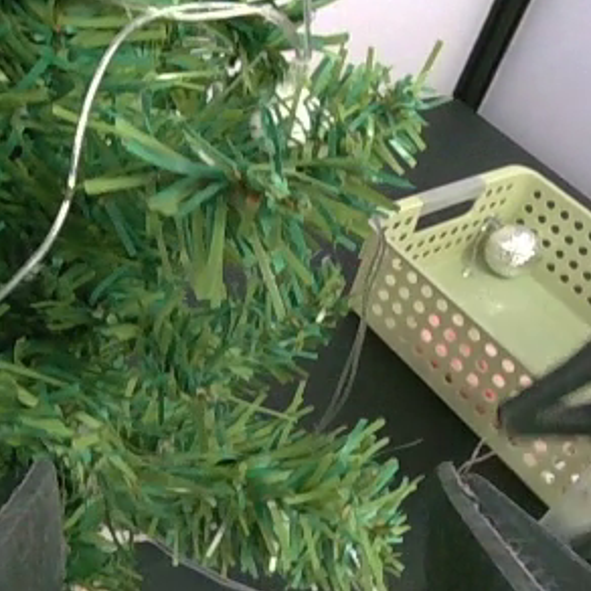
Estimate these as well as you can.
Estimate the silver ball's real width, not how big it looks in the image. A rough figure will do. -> 47 millimetres, roughly.
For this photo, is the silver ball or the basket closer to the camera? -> The basket is closest.
